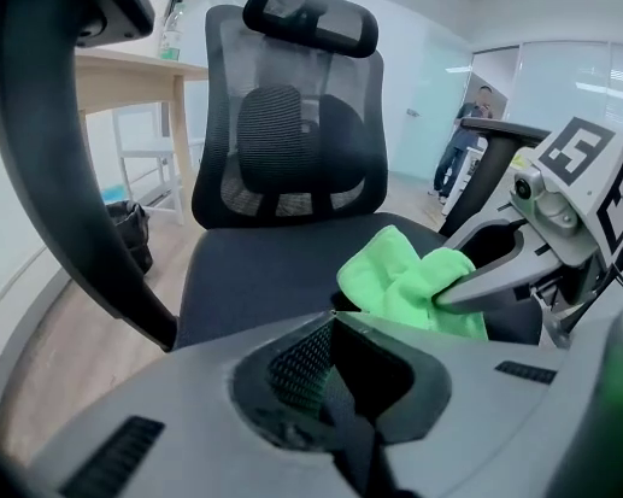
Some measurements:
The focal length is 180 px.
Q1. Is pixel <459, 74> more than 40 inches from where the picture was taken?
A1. yes

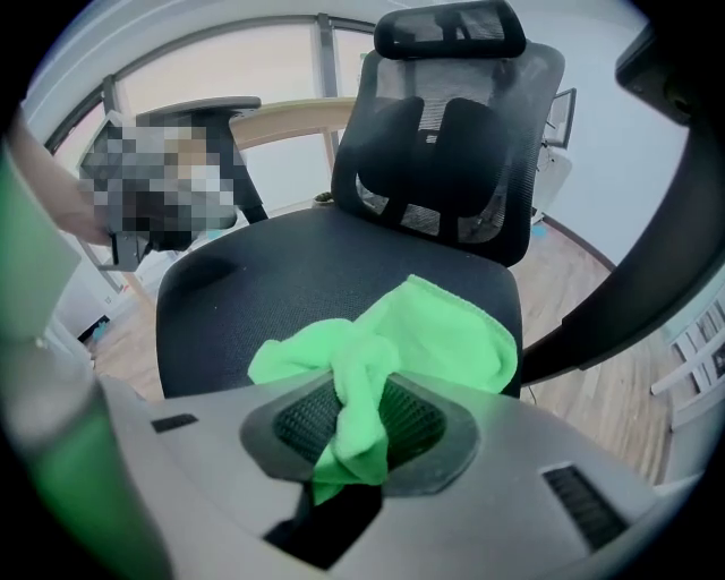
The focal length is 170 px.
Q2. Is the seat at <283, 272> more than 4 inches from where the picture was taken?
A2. yes

